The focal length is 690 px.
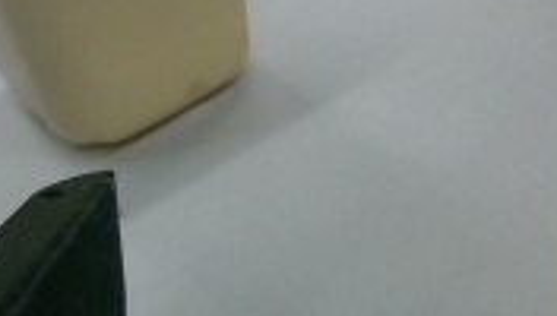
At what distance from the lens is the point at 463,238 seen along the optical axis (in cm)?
20.6

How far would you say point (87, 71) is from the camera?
0.221 meters

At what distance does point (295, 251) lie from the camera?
0.686 feet

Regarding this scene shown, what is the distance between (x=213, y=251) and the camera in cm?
21.3

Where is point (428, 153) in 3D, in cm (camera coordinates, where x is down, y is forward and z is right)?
(-0.2, 23.4, 5.2)

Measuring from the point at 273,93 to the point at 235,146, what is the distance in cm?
3.3

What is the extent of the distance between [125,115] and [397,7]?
0.448 feet

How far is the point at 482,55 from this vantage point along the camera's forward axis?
273mm

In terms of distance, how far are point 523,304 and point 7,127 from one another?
7.81 inches

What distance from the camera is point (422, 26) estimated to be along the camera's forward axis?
293 mm

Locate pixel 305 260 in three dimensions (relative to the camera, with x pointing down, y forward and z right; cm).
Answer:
(3.1, 20.6, 0.8)

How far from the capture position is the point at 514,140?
9.26 inches

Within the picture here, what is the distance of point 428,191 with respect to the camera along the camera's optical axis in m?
0.222

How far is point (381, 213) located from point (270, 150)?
49 millimetres

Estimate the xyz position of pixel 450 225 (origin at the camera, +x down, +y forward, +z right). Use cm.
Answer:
(2.1, 21.0, 5.3)

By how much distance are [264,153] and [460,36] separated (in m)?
0.103

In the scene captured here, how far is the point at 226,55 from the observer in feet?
0.837
